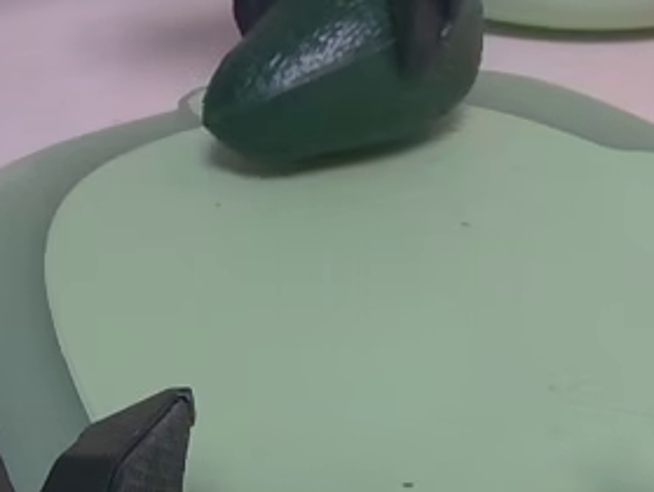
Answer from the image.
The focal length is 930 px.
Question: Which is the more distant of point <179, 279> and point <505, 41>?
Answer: point <505, 41>

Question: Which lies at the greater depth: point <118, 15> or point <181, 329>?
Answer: point <118, 15>

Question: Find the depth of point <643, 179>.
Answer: 26.9 cm

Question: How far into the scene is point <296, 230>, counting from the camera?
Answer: 24.4 cm

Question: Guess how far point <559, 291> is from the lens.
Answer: 22.0 cm

